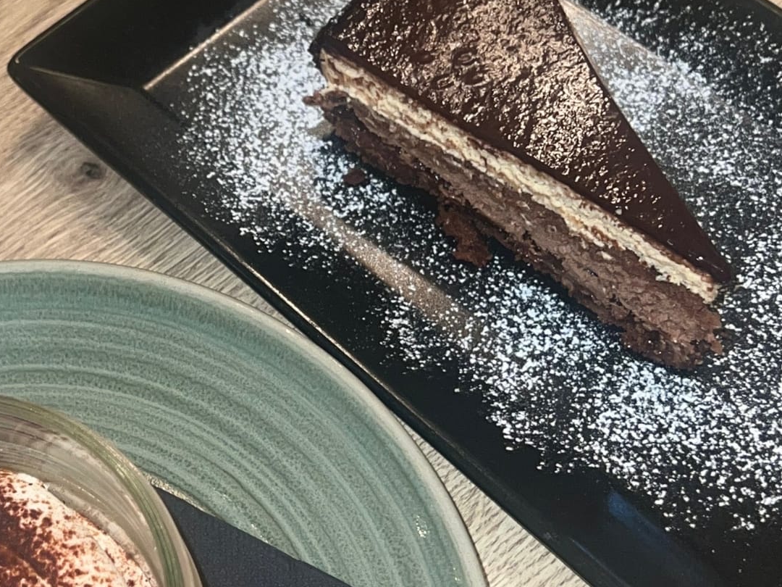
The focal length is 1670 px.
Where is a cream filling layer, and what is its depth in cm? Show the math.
Location: (511, 174)
Edge pixels: (321, 63), (715, 292)
Span in the image = sqrt((715 - 321)^2 + (292 - 63)^2) = 456 px
Real span: about 10.3 cm
Depth = focal length * real span / span in the image = 1670 * 10.3 / 456 = 37.7 cm
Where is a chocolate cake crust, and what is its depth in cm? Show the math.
Location: (535, 244)
Edge pixels: (316, 101), (718, 348)
Span in the image = sqrt((718 - 316)^2 + (348 - 101)^2) = 472 px
Real span: about 10.5 cm
Depth = focal length * real span / span in the image = 1670 * 10.5 / 472 = 37.2 cm
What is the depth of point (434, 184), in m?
0.386
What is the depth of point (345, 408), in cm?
29.5
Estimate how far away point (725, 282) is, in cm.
35.7
